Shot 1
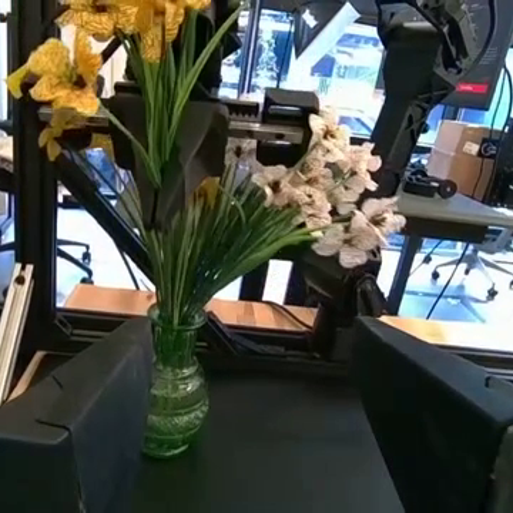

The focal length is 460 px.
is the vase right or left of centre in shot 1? Left
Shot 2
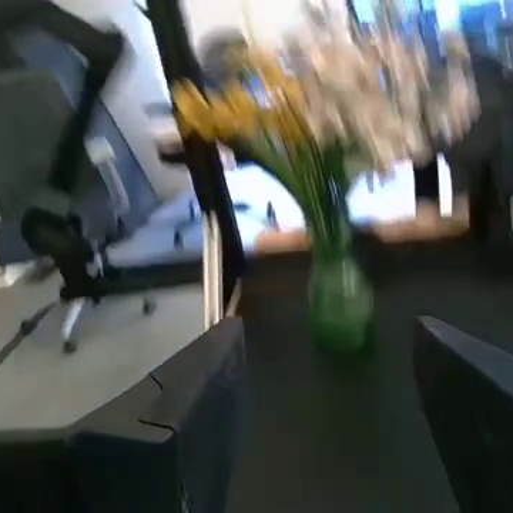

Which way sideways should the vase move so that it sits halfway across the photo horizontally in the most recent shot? Left
